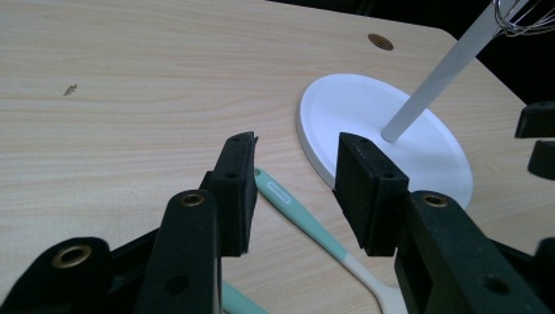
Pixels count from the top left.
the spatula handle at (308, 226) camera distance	224 mm.
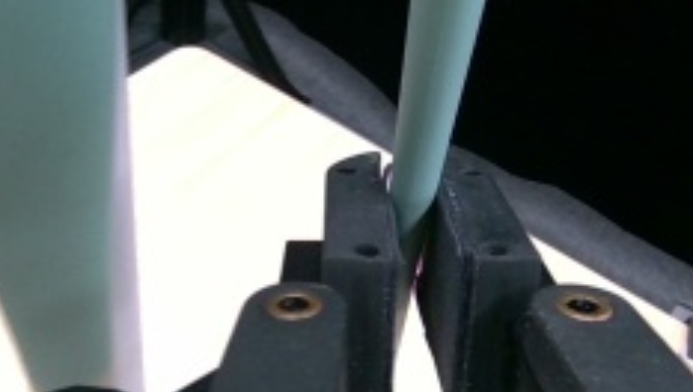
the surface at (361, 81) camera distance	1614 mm.
